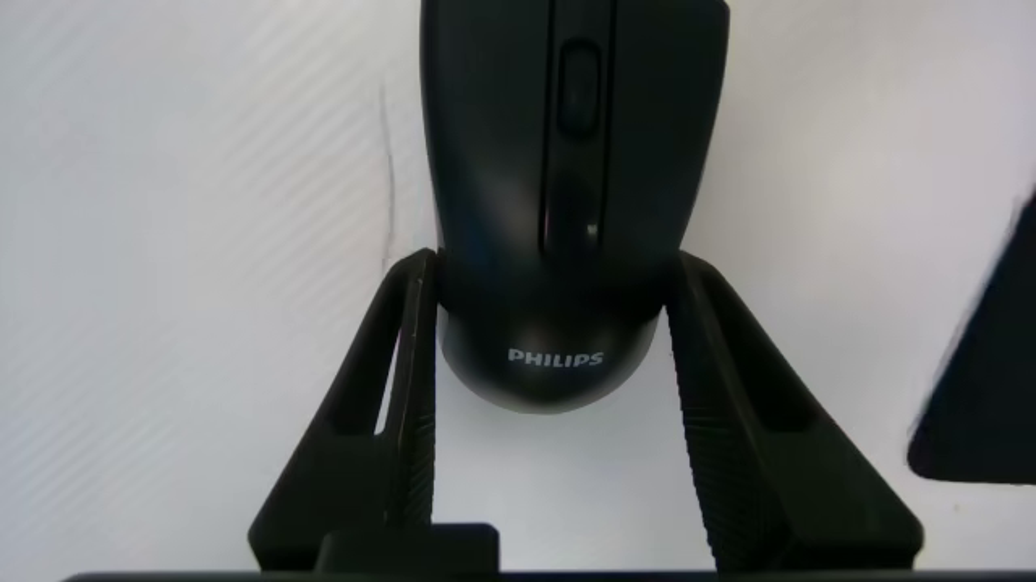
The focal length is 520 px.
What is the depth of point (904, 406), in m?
0.204
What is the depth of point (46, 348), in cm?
17.3
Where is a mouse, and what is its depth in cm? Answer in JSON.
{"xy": [559, 146], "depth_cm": 9.5}
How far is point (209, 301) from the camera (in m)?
0.171
